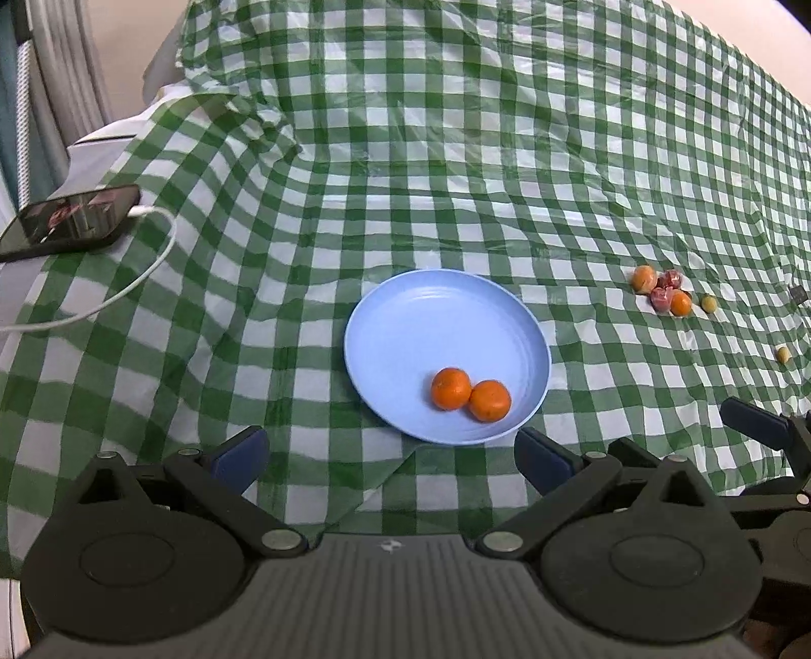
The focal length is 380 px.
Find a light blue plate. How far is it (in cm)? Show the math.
Position in the image: (426, 321)
Edges: (346, 327), (547, 386)
Span in the image = sqrt((547 - 346)**2 + (386 - 327)**2) = 209 px
Actual span ~ 20.0 cm
Distance from the camera = focal length * actual span / span in the image = 380 * 20.0 / 209 = 36.4 cm
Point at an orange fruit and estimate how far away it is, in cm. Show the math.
Position in the image: (491, 401)
Edges: (469, 401), (511, 401)
Span in the image = 511 - 469 = 42 px
Actual span ~ 3.8 cm
Distance from the camera = focal length * actual span / span in the image = 380 * 3.8 / 42 = 34.4 cm
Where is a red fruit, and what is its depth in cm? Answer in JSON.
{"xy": [660, 296], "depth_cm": 42.8}
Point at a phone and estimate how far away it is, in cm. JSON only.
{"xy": [88, 220], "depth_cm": 22.3}
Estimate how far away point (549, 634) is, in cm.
3.6
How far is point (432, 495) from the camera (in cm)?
28.8
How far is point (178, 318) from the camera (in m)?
0.276
